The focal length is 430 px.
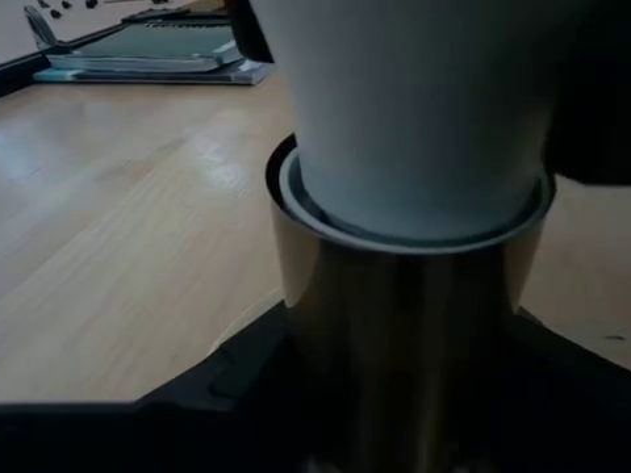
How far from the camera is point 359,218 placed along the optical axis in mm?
59

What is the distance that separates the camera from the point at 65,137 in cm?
29.4

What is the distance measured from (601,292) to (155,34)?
18.67 inches

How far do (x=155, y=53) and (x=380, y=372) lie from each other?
0.410 metres

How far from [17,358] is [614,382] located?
16.2 cm

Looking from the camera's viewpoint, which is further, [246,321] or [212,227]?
[212,227]

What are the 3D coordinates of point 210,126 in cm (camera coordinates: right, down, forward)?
(-6.9, -7.3, 28.8)

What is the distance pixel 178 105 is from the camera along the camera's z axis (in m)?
0.327

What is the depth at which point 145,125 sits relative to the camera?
29.9cm

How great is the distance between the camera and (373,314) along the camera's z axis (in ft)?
0.205

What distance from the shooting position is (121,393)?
12.6cm

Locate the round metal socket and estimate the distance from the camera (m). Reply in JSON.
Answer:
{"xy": [402, 327], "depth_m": 0.063}

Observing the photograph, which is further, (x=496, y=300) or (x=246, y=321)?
(x=246, y=321)

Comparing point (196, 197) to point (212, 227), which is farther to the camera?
point (196, 197)

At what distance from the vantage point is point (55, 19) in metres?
0.688

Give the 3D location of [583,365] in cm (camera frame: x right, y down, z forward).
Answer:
(4.3, 2.1, 6.4)

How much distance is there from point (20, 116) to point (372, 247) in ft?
1.219

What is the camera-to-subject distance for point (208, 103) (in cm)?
32.8
